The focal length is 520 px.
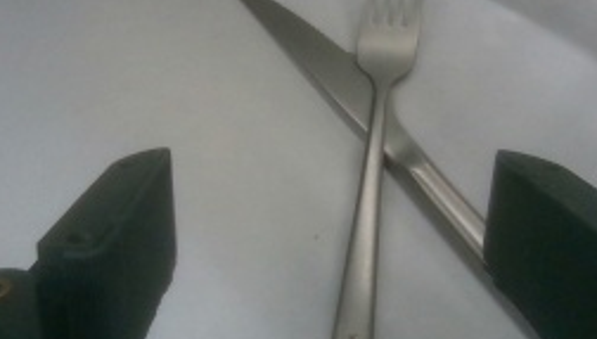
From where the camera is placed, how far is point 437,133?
0.188m

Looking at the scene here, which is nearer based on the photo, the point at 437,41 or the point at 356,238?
the point at 356,238

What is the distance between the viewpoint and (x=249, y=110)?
0.650 ft

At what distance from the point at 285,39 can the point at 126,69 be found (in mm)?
68

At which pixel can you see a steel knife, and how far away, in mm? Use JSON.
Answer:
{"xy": [304, 58], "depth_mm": 207}

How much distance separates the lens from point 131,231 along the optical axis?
0.075 metres

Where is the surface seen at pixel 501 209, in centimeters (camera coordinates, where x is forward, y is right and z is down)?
(9.3, 3.6, 0.7)

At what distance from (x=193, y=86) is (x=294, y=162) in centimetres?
5.5

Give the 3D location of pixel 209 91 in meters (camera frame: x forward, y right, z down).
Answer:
(0.203, -0.035, -0.031)

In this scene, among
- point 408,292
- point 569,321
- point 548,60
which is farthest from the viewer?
point 548,60

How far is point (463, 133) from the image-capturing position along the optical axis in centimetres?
18.7

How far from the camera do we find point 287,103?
0.652 feet

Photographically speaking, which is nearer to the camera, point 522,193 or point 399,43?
point 522,193

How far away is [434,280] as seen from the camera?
6.43 inches

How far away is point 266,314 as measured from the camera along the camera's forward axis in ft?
0.530

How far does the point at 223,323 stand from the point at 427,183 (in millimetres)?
81

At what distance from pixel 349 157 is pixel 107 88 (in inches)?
4.05

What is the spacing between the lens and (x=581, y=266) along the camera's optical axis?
7.3cm

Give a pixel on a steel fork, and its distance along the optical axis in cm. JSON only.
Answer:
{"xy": [384, 41], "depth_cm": 20.7}
